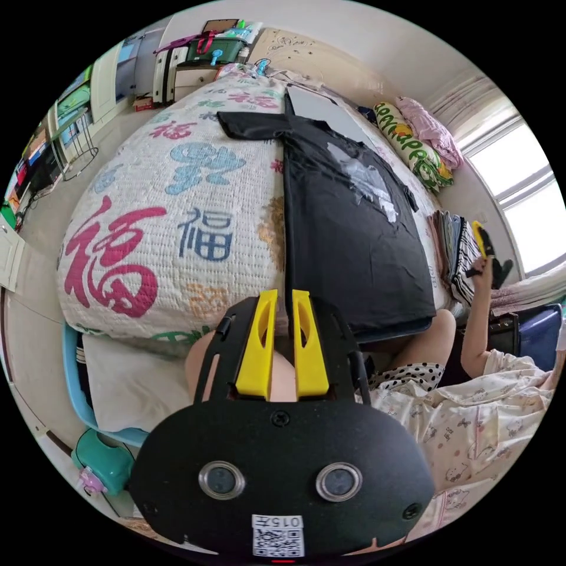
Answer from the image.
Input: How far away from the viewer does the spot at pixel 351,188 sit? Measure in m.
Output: Somewhere near 0.513 meters.
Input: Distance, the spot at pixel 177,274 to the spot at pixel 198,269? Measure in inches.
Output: That's roughly 1.7 inches.
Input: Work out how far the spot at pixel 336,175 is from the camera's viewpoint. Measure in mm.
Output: Maybe 502 millimeters.
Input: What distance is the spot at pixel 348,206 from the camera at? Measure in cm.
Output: I'd say 48.2 centimeters.
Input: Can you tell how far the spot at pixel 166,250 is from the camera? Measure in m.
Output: It's 0.271 meters away.
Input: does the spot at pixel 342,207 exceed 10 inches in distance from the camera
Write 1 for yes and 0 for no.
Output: 1
